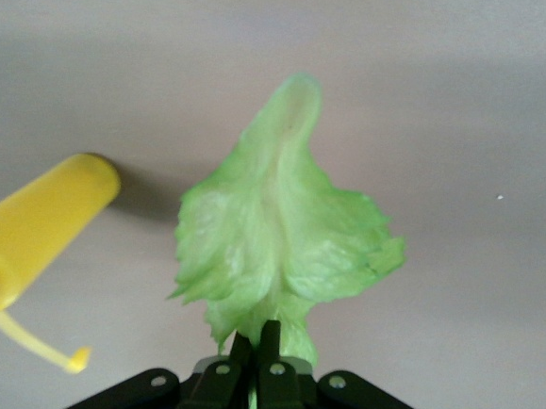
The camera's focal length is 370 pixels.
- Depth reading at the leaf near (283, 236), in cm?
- 13.8 centimetres
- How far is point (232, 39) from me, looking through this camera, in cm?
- 24.9 centimetres
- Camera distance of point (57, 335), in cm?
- 39.9 centimetres
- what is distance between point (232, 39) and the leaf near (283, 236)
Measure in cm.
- 17.0 centimetres
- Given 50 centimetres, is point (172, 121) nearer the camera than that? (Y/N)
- Y
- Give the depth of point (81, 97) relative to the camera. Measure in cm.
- 27.4 centimetres
